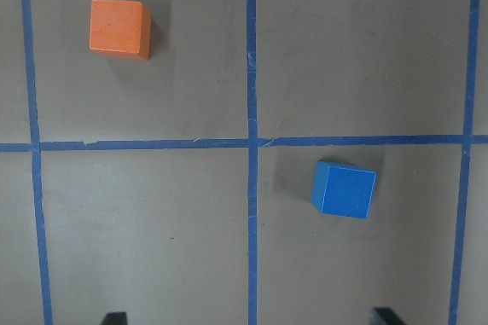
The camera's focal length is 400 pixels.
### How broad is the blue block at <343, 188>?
around 62 millimeters

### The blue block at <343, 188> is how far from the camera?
around 395 millimeters

